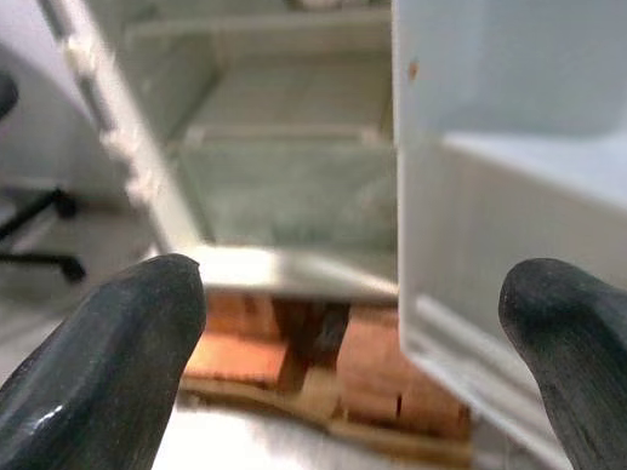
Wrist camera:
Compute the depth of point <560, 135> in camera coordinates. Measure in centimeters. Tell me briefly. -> The distance from the camera to point <560, 135> is 39.0 cm.
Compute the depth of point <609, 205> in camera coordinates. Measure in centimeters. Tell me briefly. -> The distance from the camera to point <609, 205> is 34.2 cm.
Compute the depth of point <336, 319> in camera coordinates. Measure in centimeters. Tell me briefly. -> The distance from the camera to point <336, 319> is 104.4 cm.
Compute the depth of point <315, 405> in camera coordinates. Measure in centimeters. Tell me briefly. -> The distance from the camera to point <315, 405> is 90.9 cm.
